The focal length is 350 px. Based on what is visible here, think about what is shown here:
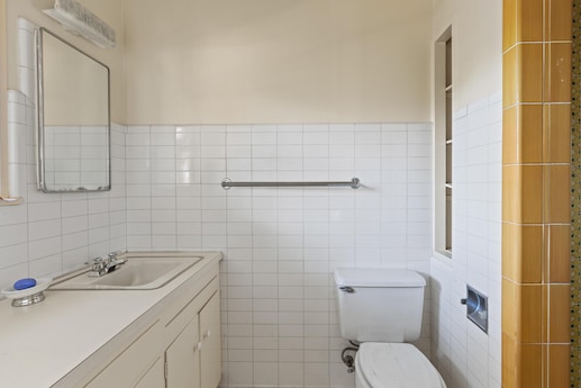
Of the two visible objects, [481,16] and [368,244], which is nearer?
[481,16]

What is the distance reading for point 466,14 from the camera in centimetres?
158

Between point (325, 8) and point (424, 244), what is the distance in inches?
59.9

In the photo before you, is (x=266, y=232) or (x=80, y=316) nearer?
(x=80, y=316)

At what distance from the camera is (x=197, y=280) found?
166 centimetres

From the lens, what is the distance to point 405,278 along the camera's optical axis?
190 cm

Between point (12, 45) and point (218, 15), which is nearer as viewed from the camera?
point (12, 45)

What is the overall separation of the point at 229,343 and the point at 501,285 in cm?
156

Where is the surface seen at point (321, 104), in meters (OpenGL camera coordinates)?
(0.19, 0.54, -2.09)

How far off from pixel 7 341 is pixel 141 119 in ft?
4.91

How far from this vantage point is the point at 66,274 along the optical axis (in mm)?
1636

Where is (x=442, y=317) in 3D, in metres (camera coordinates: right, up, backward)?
(0.84, -0.68, -1.93)

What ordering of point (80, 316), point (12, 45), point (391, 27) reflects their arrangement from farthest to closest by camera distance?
1. point (391, 27)
2. point (12, 45)
3. point (80, 316)

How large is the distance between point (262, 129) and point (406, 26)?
1046 millimetres

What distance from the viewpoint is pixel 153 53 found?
214 cm

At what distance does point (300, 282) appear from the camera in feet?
6.97

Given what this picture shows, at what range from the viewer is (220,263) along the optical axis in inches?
84.4

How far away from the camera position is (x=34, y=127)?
1493 mm

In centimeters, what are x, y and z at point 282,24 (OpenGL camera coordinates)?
(-4, 101, -208)

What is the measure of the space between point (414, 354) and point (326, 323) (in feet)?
1.95

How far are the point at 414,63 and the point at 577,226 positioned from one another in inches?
46.6

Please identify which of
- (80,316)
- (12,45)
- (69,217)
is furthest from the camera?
(69,217)

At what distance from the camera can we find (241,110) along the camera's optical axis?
2.12m
